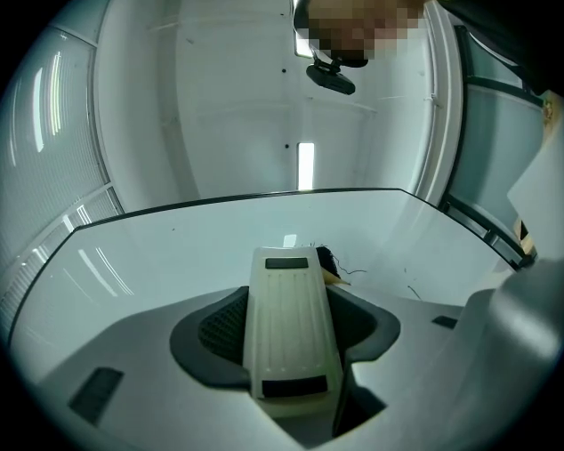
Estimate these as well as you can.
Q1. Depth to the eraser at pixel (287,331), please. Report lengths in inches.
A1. 3.3 inches

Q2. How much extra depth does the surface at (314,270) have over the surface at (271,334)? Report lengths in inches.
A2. 0.9 inches

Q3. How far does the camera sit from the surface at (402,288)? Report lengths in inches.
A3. 4.2 inches

